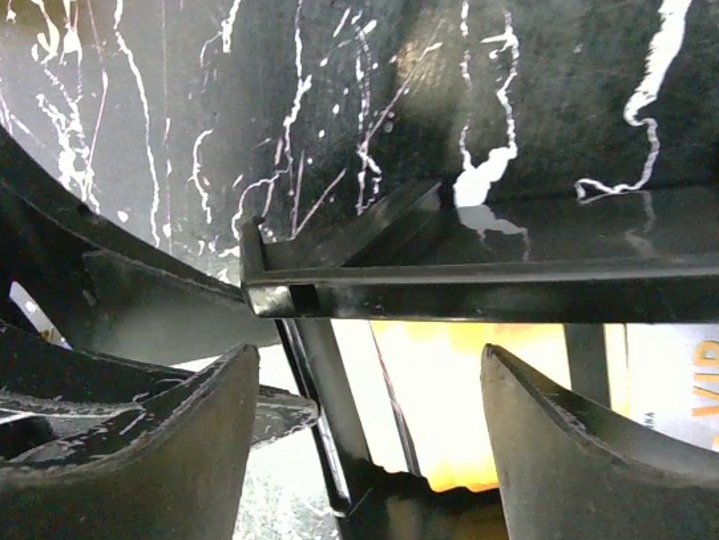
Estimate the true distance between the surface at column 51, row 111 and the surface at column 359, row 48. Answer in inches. That's roughly 6.2 inches.
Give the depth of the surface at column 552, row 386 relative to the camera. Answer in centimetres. Approximately 10.6 centimetres.
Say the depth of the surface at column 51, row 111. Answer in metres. Depth: 0.239 metres.
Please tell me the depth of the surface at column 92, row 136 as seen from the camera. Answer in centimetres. Approximately 23.3 centimetres.
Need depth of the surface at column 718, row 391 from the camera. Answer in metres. Roughly 0.147 metres.
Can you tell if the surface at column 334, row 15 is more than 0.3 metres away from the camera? No
